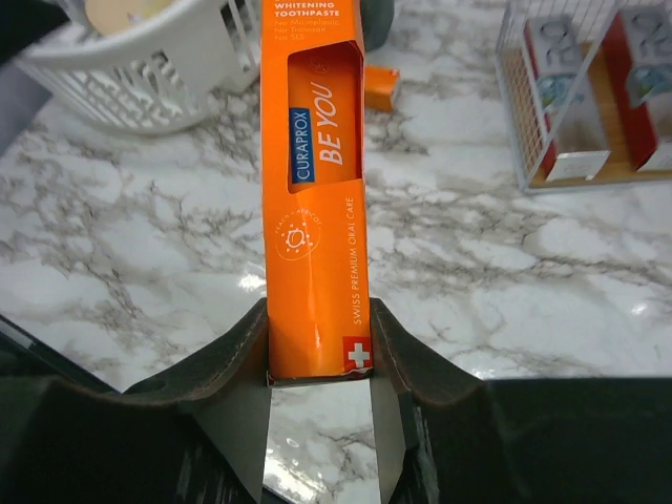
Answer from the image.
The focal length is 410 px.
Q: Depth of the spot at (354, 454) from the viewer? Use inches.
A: 14.4
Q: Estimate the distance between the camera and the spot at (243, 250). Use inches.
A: 18.1
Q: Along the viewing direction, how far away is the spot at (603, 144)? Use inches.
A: 15.0
